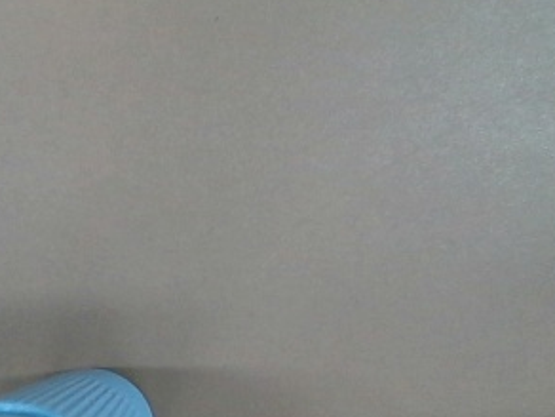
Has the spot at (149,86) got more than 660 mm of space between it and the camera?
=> no
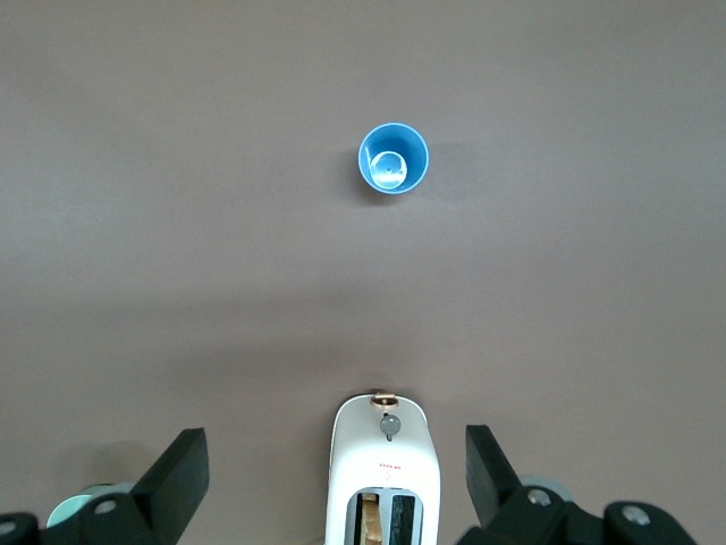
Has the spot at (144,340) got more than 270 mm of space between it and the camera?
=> yes
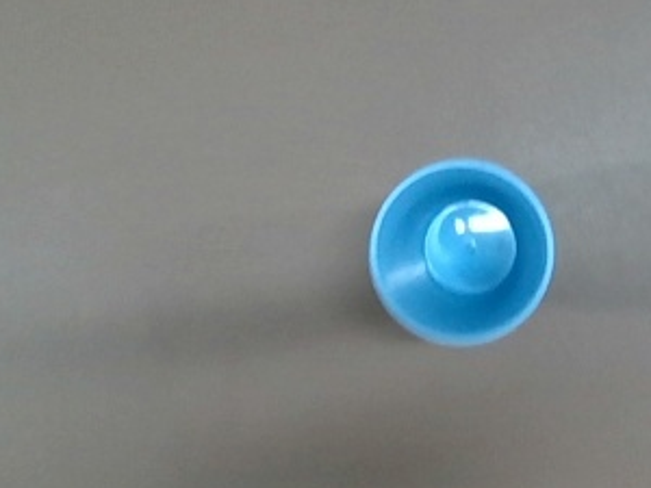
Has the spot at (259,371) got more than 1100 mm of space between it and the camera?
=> no
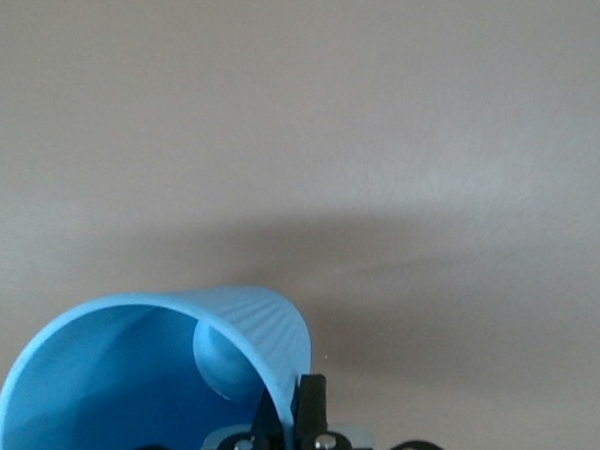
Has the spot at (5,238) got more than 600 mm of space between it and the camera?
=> no
